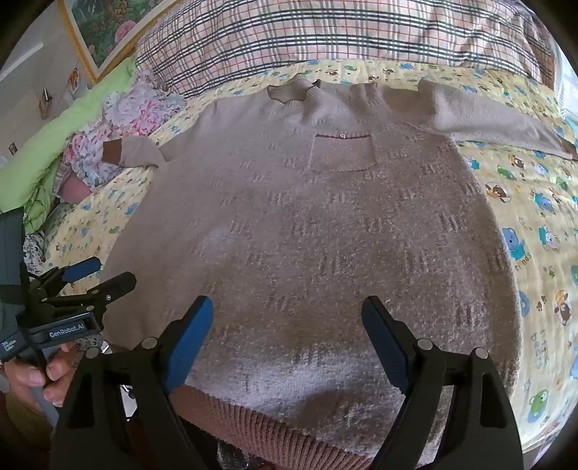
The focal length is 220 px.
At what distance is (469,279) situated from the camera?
0.114 metres

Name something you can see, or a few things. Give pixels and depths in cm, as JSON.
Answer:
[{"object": "chest pocket", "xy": [341, 154], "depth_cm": 25.3}]

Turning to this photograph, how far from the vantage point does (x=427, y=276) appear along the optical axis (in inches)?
5.09

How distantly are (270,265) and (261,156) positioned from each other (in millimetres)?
178

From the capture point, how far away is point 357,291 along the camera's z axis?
0.479ft

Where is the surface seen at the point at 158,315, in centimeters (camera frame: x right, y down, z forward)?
(-12.7, 7.2, 18.2)

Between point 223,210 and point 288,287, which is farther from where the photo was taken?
point 223,210

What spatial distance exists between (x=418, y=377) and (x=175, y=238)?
257 millimetres

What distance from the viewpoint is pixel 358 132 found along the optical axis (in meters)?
0.272

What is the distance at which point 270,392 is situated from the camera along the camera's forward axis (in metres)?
0.121

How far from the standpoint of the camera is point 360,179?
21.7 cm

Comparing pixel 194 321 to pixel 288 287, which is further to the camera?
pixel 288 287

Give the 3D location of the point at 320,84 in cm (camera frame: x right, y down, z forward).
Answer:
(6.5, -30.8, 35.7)

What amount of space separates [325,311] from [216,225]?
147 mm

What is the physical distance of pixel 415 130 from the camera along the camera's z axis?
233 mm

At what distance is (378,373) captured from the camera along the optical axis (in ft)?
0.360

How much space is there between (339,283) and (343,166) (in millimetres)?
144

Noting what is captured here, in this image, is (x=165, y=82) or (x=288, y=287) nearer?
(x=288, y=287)
